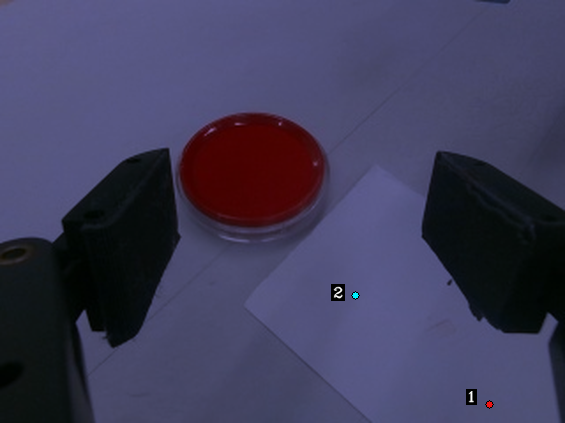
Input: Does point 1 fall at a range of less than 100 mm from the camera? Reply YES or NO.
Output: NO.
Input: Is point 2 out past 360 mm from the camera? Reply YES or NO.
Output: NO.
